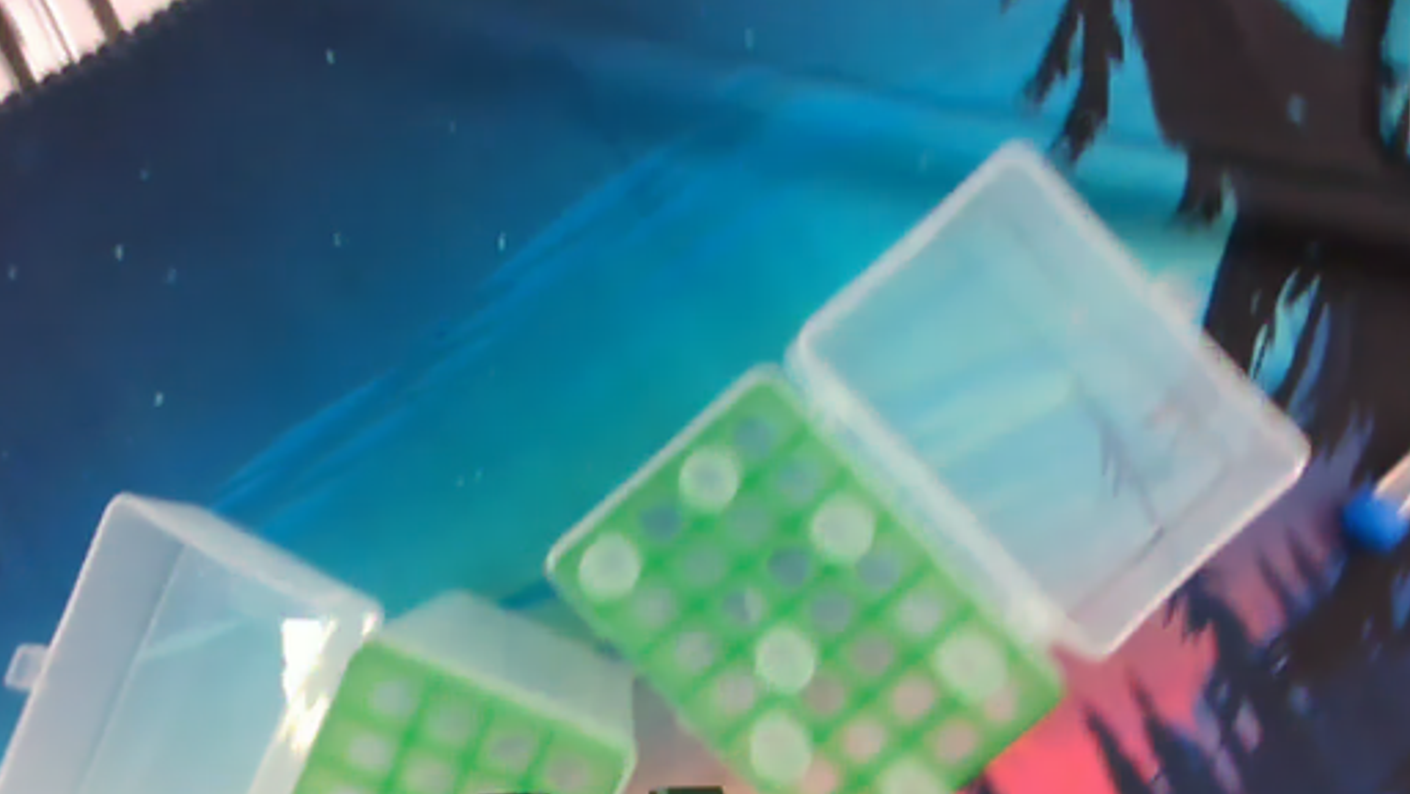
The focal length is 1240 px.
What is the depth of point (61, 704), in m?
0.414
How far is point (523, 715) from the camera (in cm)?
35.4
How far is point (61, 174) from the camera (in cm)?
48.4
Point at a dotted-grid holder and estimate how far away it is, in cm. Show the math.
Pixel: (828, 658)
Endpoints: (652, 465), (956, 787)
Size in pixels = sqrt((956 - 652)^2 + (787 - 465)^2) = 443 px
Actual size ≈ 12.1 cm
Distance = focal length * actual size / size in pixels = 1240 * 12.1 / 443 = 33.9 cm
